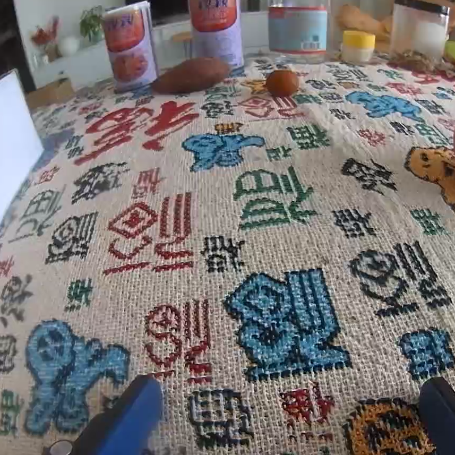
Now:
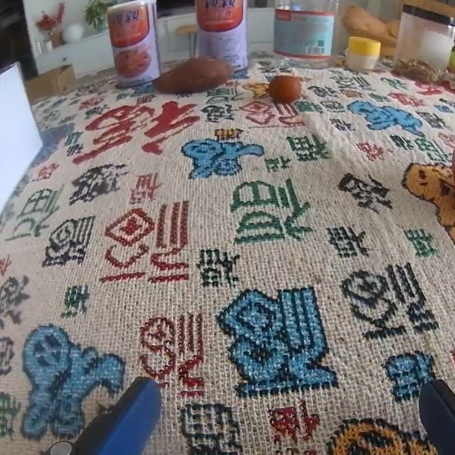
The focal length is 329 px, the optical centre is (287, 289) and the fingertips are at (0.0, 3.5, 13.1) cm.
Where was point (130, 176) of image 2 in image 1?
[132, 172]
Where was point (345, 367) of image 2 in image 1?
[358, 347]
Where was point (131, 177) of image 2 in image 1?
[132, 173]
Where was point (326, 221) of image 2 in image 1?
[330, 204]
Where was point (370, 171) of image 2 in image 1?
[372, 155]
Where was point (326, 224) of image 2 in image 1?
[331, 207]
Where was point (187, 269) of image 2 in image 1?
[192, 257]
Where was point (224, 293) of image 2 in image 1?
[230, 278]
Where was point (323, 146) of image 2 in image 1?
[324, 134]
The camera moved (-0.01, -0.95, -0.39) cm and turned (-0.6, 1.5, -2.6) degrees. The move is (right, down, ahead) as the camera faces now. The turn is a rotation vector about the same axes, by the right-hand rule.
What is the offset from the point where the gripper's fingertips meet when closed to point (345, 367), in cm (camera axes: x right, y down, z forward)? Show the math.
In image 1: (358, 347)
Lens distortion: too large to triangulate
Depth by eye ≈ 12.8 cm
Right of the camera = (x - centre x) · depth / focal length = (345 - 287) · 12.8 / 329 = 2.3 cm
Down from the camera = (y - centre y) · depth / focal length = (367 - 289) · 12.8 / 329 = 3.0 cm
From the fingertips = (right, down, depth) - fingertips = (2.3, 3.0, 12.8) - (0.0, 3.5, 13.1) = (2.3, -0.5, -0.3) cm
Between the fingers? maybe
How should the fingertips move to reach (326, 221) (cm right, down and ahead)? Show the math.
In image 1: (330, 204)
Lens distortion: small
With the camera's turn undone = (330, 204) rotated by (0.6, -1.5, 2.6) degrees = (325, 202)
Shift in y = 202 - 221 = -19 px
Pixels from centre = 202 - 289 = -87 px
Depth = (focal length · move down - pixels from centre · move ahead) / shift = (329 · (-0.95) - (-87) · (-0.39)) / (-19) = (-312.55 - 33.93) / (-19) = -346.48 / (-19) = 18.2 cm
Right of the camera = (x - centre x) · depth / focal length = (326 - 287) · 18.2 / 329 = 2.2 cm
Down from the camera = (y - centre y) · depth / focal length = (221 - 289) · 18.2 / 329 = -3.8 cm
From the fingertips = (right, down, depth) - fingertips = (2.2, -3.8, 18.2) - (0.0, 3.5, 13.1) = (2.2, -7.3, 5.1) cm
Between the fingers? no
